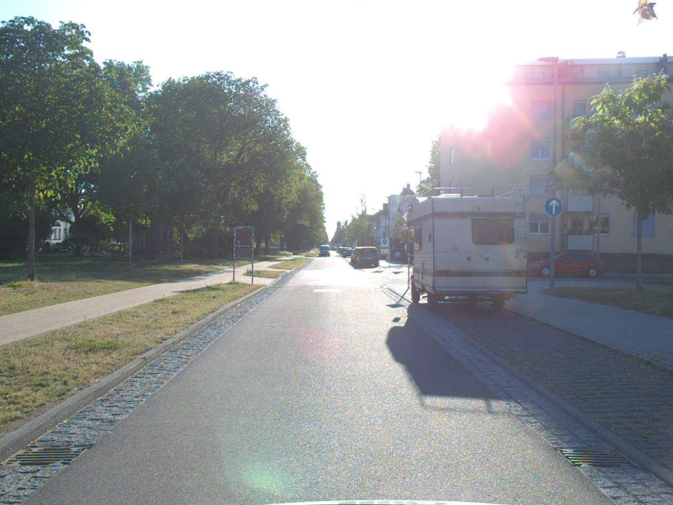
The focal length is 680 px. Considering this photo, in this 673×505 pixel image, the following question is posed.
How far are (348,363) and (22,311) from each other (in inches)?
328

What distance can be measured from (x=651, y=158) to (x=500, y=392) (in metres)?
12.2

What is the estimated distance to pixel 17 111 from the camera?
1942 centimetres

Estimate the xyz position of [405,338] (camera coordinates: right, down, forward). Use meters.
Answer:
(1.18, 1.41, 11.66)

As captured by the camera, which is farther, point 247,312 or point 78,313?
point 247,312

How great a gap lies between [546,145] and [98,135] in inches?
1570

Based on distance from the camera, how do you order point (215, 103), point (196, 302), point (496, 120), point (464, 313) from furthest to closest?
point (496, 120)
point (215, 103)
point (196, 302)
point (464, 313)

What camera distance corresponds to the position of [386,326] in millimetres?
13289

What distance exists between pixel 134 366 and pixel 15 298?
28.1 ft

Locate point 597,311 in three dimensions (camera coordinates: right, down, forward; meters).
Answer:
(5.93, 1.28, 15.28)

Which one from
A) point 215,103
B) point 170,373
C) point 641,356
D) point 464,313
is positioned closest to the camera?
point 170,373

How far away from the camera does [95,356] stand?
9.14 m

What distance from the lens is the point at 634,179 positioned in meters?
18.2

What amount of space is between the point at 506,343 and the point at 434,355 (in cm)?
185

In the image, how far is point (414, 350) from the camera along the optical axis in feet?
34.1

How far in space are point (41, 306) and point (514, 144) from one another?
4296cm

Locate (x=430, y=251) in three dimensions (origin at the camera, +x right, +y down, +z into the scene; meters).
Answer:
(2.18, -0.03, 15.66)

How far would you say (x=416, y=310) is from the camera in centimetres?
1691

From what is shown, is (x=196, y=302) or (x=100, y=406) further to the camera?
(x=196, y=302)

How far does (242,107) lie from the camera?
4612 centimetres

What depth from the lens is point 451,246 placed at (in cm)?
1517

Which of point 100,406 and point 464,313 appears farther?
point 464,313

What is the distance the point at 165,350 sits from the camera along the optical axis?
1005 cm
